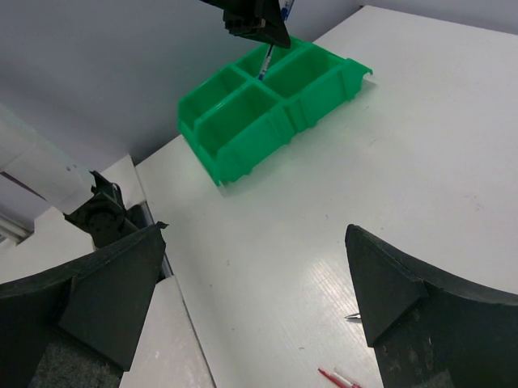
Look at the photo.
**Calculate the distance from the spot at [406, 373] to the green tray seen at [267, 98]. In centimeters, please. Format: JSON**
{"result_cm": 53.1}

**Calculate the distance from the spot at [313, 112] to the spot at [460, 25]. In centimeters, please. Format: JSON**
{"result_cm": 34.1}

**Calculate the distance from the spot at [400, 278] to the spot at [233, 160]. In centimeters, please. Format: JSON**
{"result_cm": 46.4}

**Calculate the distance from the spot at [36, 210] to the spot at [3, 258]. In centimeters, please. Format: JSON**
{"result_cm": 12.1}

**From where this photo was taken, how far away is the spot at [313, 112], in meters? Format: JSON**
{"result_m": 0.564}

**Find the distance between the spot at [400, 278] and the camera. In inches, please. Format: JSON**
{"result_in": 3.5}

